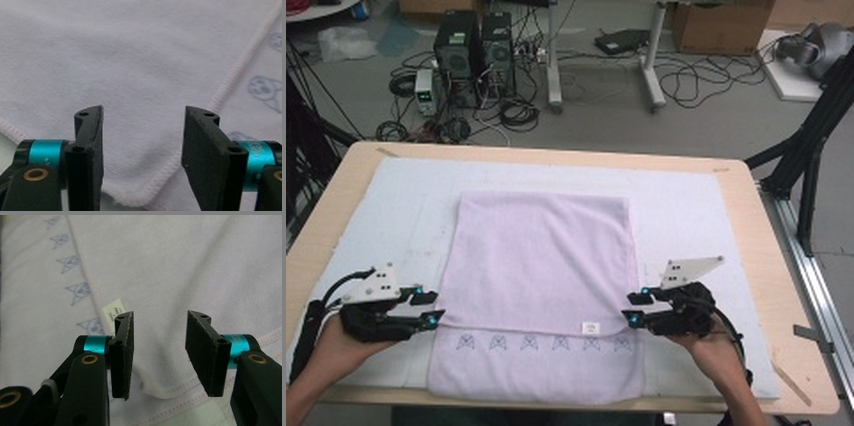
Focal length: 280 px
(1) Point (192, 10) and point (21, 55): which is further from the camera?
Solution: point (192, 10)
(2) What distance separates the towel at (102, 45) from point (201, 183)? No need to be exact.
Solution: 14 cm
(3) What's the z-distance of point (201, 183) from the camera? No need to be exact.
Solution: 9 cm
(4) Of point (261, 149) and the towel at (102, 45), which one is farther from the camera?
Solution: the towel at (102, 45)
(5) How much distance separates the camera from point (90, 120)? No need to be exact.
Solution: 9 cm
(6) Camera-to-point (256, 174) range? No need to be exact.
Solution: 8 cm
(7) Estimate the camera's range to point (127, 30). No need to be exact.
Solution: 21 cm
